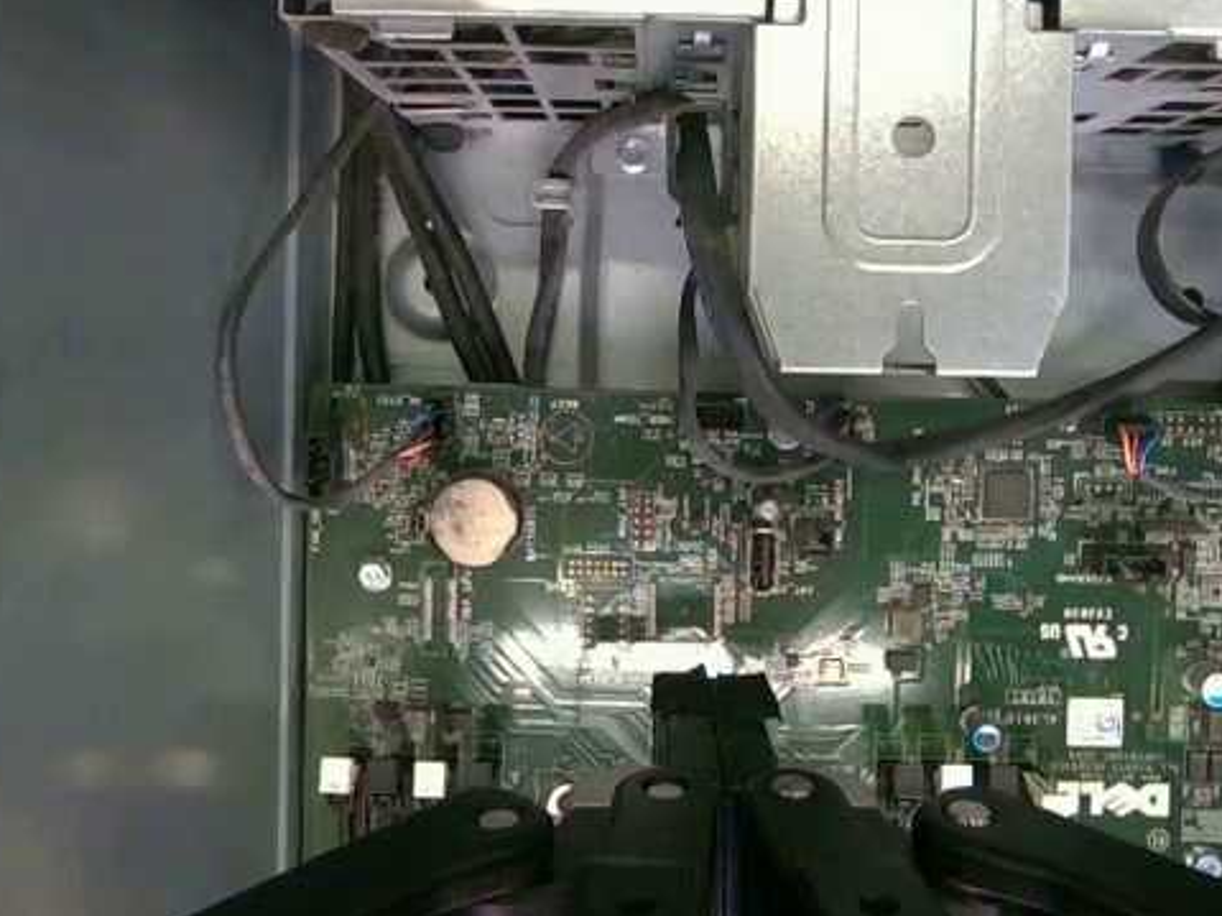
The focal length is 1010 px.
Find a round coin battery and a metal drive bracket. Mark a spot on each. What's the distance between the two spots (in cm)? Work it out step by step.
Round coin battery: pixel (470, 516), depth: about 23.0 cm
Metal drive bracket: pixel (912, 88), depth: about 15.2 cm
Gap across the image: about 11.3 cm
Depth gap = 23.0 - 15.2 = 7.8 cm
Distance = sqrt(gap across the image^2 + depth gap^2) = sqrt(11.3^2 + 7.8^2) = 13.7 cm
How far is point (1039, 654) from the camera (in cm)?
23.6
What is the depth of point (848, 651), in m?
0.24
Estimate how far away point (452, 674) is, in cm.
23.7
